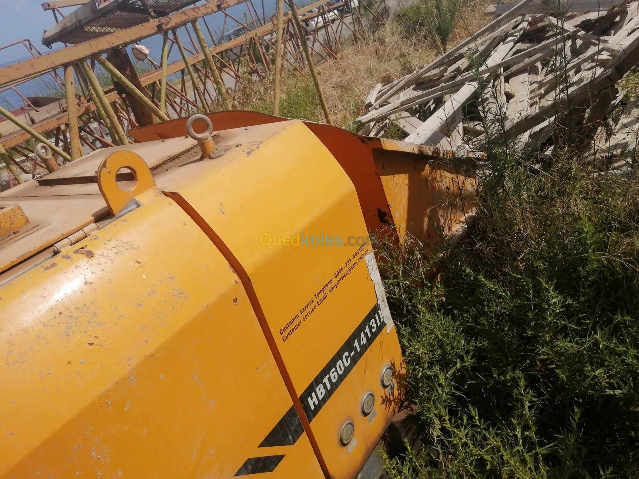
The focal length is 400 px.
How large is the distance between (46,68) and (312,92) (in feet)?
13.4

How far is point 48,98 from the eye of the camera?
10.5 meters

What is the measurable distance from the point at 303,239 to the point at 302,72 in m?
9.06

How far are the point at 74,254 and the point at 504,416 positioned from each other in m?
2.05

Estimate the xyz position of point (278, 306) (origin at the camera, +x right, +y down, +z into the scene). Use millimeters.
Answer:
(-124, 205, 1230)

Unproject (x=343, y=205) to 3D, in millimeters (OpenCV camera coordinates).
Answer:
(90, -125, 1490)

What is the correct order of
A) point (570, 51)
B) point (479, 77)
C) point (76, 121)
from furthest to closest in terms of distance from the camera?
point (570, 51) → point (76, 121) → point (479, 77)

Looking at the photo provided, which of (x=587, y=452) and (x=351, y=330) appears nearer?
(x=351, y=330)

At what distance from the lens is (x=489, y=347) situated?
2.09 metres

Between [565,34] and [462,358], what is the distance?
15.7 feet

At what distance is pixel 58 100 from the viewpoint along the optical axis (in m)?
9.28

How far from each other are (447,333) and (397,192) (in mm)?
793

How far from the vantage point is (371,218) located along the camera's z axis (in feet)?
7.30

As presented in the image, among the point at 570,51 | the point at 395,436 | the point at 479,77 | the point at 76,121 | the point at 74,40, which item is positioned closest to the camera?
the point at 395,436

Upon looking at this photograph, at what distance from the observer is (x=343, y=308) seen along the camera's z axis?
150cm

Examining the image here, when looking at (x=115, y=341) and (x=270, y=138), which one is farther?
(x=270, y=138)

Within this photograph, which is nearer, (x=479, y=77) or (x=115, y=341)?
(x=115, y=341)

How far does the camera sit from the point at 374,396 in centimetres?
170

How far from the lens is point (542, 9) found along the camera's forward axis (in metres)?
5.44

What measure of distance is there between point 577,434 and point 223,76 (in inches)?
485

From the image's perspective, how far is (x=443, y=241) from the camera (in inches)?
96.1

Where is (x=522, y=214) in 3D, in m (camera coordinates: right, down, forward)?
(1.26, -0.15, 2.50)

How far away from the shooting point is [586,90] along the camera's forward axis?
288 cm
